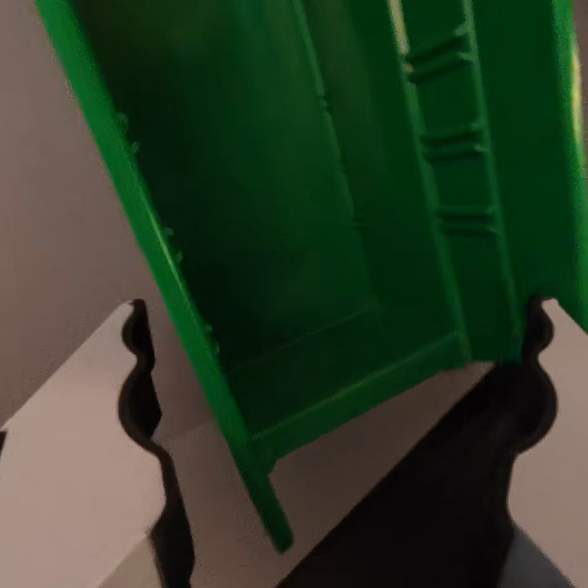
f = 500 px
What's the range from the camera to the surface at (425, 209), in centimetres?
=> 15.5 centimetres.
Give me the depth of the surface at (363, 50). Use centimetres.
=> 15.2 centimetres.
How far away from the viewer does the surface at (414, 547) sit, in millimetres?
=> 262 millimetres.
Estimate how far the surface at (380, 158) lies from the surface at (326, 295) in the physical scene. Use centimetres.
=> 5.1 centimetres.
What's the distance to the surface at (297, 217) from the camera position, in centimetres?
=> 17.6 centimetres.
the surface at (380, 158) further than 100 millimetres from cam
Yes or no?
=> Yes.
